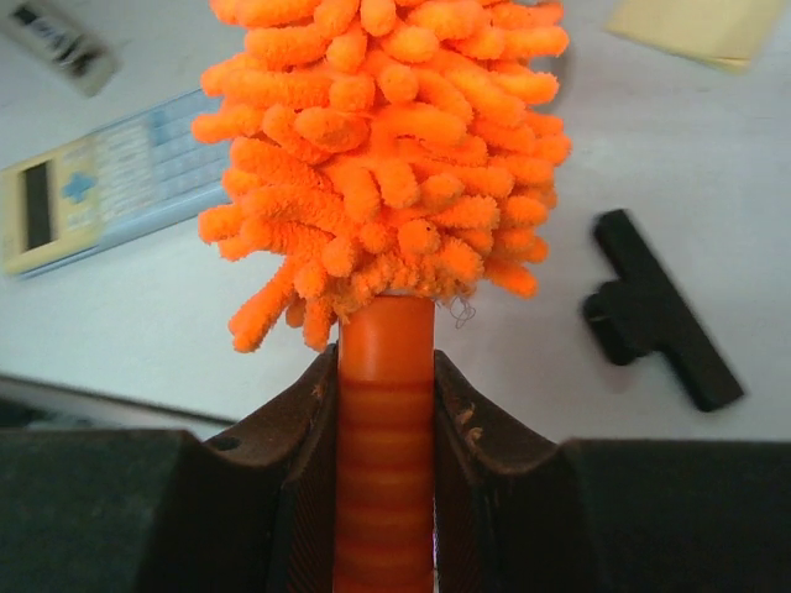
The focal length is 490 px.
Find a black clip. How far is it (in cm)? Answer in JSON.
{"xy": [638, 315], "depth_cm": 21.5}
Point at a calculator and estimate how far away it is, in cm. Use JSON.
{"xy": [139, 176], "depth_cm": 28.9}
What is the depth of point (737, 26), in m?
0.254
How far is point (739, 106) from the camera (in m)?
0.246
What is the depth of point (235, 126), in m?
0.109
